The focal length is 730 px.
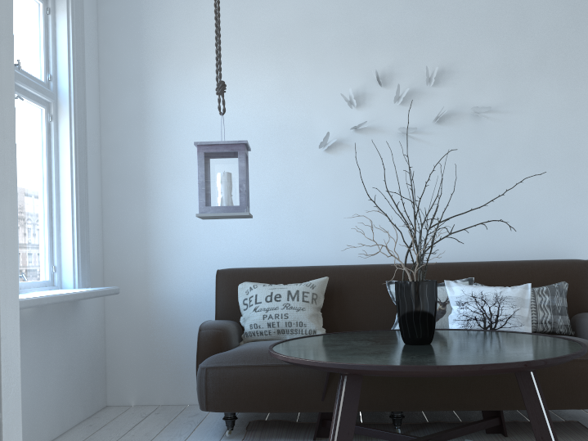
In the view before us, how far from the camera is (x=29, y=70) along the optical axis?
371 cm

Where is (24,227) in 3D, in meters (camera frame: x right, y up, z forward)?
(-1.33, -0.03, 3.58)

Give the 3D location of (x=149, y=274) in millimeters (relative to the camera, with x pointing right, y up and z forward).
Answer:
(-897, -335, 4473)

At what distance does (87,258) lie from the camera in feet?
13.2

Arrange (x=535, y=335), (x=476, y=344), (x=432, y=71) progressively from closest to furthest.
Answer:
(x=476, y=344) < (x=535, y=335) < (x=432, y=71)

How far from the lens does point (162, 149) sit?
14.8ft

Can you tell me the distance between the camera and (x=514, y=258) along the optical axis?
4334 mm

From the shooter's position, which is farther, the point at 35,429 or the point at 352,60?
the point at 352,60

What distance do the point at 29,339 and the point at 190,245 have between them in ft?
4.27

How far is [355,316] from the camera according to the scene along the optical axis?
13.4 ft

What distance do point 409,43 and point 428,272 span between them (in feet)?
4.59

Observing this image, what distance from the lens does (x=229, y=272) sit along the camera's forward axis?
422cm

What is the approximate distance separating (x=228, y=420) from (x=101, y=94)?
7.30 feet

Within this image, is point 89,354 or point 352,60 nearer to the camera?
point 89,354

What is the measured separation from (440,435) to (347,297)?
3.88 ft

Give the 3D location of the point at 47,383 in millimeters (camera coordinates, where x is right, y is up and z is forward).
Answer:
(-1229, -810, 3563)

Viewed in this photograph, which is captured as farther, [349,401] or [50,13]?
[50,13]

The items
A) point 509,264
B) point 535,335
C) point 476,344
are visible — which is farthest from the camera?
point 509,264

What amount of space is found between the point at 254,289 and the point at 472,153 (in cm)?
155

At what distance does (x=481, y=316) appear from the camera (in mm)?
3743

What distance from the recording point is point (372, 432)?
10.6 ft

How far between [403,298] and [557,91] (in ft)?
6.73

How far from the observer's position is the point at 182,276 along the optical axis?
4.46 m
